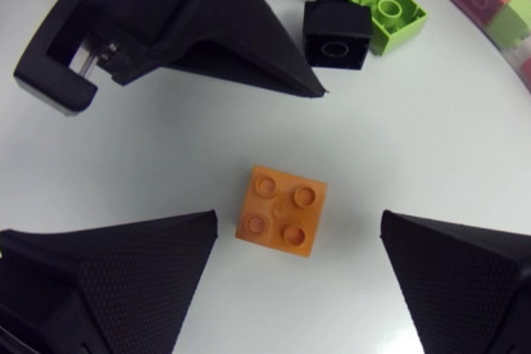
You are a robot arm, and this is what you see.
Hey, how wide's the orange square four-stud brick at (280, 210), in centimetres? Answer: 3.1
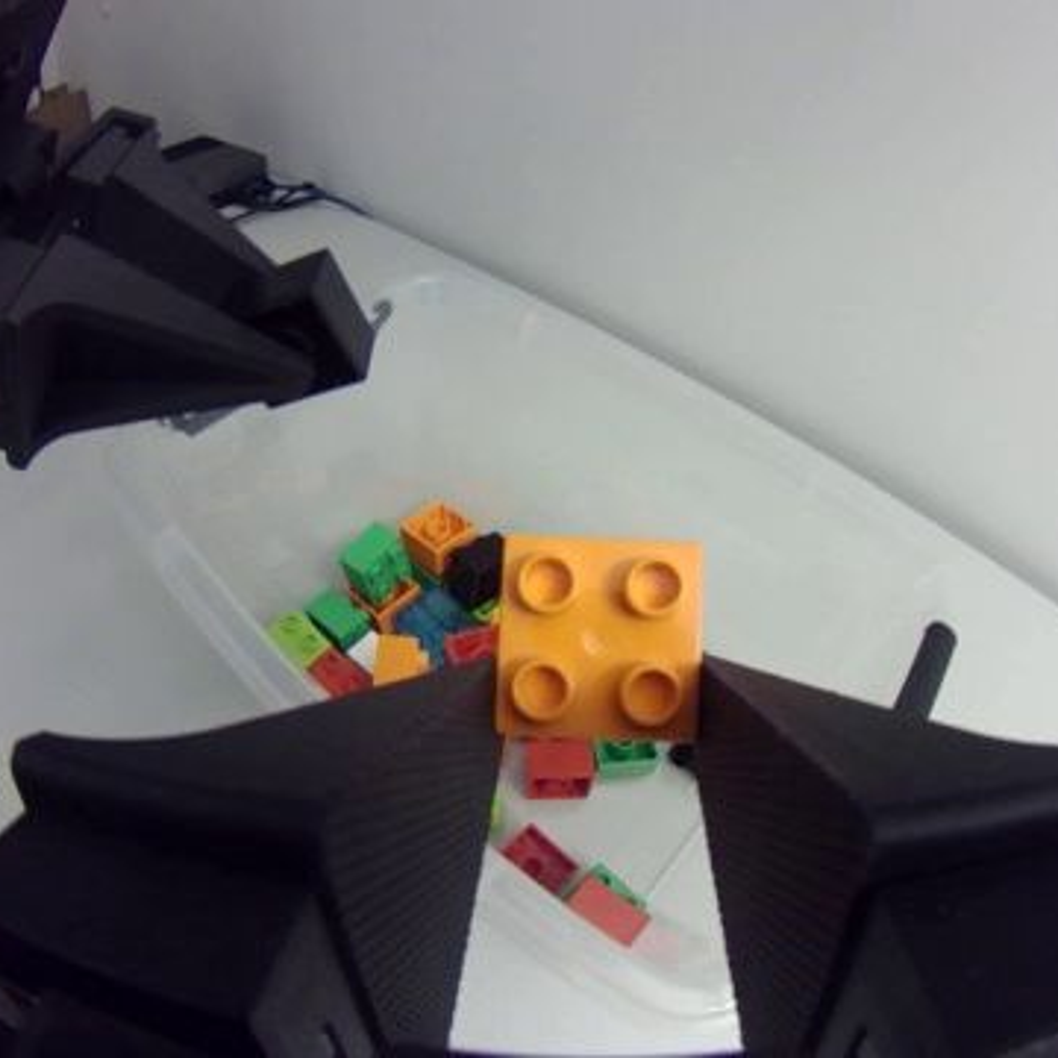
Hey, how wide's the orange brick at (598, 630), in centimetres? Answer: 2.9
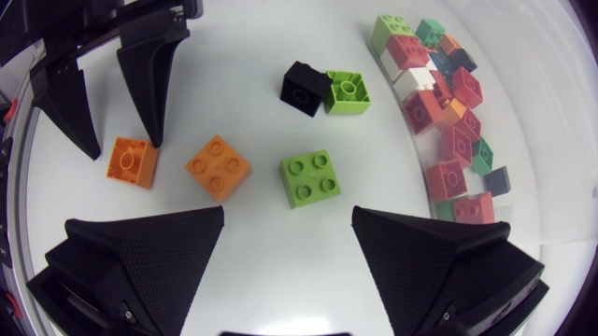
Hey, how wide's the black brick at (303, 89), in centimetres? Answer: 3.1
